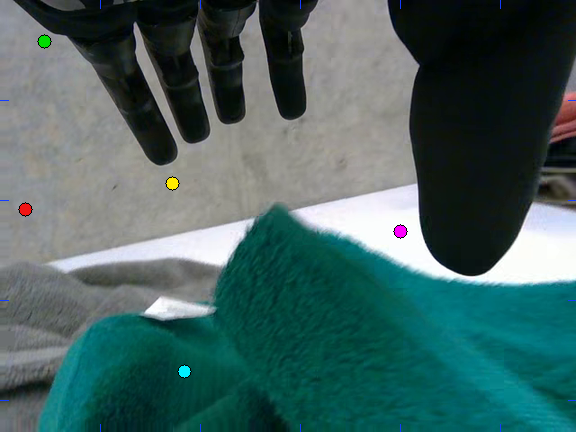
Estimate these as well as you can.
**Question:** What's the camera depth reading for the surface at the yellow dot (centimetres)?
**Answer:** 60.8

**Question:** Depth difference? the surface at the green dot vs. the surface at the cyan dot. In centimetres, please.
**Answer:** 32.1

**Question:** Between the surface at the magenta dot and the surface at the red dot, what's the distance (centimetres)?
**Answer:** 55.9

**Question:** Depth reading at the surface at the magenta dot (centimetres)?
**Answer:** 46.8

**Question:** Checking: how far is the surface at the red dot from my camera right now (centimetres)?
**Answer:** 53.8

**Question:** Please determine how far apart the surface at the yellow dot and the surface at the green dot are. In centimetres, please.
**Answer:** 26.7

